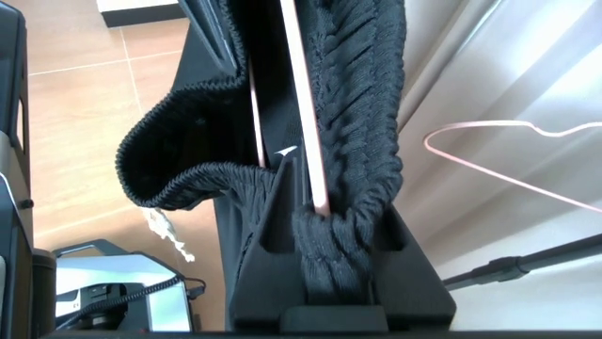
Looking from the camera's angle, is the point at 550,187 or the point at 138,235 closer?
the point at 550,187

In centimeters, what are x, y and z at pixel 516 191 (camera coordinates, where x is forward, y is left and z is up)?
(75.2, -53.3, -5.3)

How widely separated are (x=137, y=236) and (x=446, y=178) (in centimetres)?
109.8

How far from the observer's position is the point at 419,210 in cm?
109.7

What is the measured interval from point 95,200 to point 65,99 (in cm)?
52.6

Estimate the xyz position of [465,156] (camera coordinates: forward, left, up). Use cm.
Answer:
(82.5, -44.4, 3.6)

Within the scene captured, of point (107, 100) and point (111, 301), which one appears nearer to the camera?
point (111, 301)

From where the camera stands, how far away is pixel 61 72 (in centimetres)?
140.1

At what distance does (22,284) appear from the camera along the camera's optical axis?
0.304 m

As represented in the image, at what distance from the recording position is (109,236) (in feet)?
3.679

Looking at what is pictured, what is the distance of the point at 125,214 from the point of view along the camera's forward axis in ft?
3.833

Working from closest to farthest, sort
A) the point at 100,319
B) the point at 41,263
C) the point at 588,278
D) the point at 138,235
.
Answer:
the point at 41,263 → the point at 588,278 → the point at 100,319 → the point at 138,235

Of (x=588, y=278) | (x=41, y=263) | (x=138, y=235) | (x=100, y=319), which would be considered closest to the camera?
(x=41, y=263)

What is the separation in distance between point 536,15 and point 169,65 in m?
1.484

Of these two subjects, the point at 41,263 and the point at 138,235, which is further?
the point at 138,235

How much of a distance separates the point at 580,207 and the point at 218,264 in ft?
3.511

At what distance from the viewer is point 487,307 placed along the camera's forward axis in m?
0.959

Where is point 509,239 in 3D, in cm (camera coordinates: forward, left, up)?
(78.2, -53.6, -17.8)

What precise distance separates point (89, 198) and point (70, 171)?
0.147 m

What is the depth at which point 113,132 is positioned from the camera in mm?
1315

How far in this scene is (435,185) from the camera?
3.177ft

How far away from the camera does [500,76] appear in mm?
699

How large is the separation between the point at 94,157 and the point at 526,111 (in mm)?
1454
